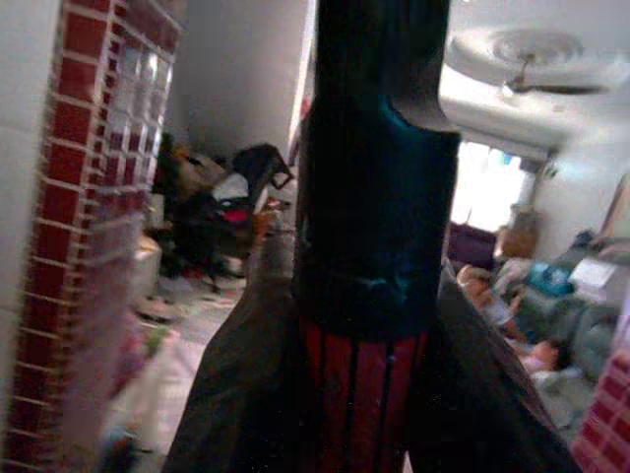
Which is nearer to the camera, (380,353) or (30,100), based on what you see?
(380,353)

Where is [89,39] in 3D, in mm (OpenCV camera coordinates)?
(-243, -206, 423)

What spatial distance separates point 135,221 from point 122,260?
63mm

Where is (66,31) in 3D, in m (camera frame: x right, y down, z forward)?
(-0.263, -0.212, 0.417)

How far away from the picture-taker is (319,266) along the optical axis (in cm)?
5.7

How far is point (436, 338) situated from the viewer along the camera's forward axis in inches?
2.40

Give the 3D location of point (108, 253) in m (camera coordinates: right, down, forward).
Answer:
(-0.296, 0.027, 0.562)

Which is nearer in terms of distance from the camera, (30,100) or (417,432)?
(417,432)

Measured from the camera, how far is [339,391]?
61 mm

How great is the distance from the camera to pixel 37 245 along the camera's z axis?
46.5 centimetres

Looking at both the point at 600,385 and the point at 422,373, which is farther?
the point at 600,385

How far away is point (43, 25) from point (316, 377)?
510mm

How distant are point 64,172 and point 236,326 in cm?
48.2

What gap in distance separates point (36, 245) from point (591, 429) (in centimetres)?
92.2

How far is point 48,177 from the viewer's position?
1.471 ft

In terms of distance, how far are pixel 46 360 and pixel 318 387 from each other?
57.2 centimetres

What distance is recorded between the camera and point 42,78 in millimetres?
424

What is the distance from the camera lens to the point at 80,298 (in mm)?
511

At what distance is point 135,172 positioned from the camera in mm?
573

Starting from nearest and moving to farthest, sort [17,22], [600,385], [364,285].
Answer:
[364,285]
[17,22]
[600,385]

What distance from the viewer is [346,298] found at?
0.056 metres

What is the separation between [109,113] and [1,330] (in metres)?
0.294

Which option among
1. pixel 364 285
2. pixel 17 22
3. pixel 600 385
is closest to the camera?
pixel 364 285
